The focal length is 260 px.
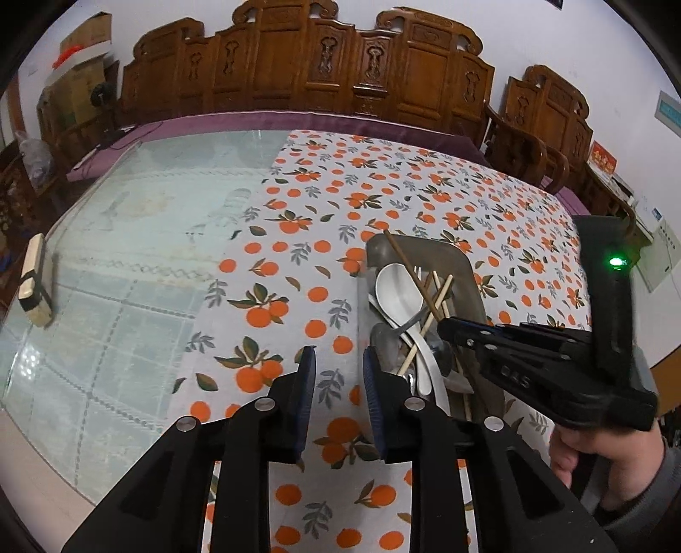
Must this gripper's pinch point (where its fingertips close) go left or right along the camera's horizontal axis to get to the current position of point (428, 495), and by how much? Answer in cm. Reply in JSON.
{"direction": "right", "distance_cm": 2.1}

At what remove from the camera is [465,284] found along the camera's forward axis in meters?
0.261

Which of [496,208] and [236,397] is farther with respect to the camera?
[496,208]

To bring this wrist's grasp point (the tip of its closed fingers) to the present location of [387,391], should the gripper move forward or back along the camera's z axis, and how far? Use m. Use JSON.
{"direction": "back", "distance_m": 0.038}

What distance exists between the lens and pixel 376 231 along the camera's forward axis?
0.359m

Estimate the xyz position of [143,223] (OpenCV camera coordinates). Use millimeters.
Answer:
(-328, -109, 337)

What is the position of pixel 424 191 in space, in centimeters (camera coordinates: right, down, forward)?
(15.8, -18.2, 44.6)

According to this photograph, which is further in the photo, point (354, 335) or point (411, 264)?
point (411, 264)

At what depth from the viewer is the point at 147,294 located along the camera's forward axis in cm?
26.5

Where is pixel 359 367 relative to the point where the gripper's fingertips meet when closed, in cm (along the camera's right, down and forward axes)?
(1.8, 4.0, 11.2)

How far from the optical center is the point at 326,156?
48.9 cm

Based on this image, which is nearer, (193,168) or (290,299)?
(290,299)

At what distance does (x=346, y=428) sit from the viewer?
207 mm

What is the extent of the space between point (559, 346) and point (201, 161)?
64.0 cm

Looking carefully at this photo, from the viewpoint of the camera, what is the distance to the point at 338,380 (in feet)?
0.766

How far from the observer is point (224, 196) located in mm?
386

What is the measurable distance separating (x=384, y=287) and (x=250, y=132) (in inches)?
22.06

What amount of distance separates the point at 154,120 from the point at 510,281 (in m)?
1.775

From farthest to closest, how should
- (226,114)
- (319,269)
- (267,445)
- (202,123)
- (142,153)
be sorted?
1. (226,114)
2. (202,123)
3. (142,153)
4. (319,269)
5. (267,445)

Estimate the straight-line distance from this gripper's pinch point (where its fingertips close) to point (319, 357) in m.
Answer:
0.120

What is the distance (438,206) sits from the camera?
16.61 inches

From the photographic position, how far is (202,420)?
0.192 metres

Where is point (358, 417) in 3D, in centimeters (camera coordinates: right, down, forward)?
(1.6, 11.4, 21.4)

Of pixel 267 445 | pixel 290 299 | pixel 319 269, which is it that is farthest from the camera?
pixel 319 269

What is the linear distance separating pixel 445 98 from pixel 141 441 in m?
1.488

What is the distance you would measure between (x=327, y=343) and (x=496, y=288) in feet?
0.824

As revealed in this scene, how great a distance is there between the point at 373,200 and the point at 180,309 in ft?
1.062
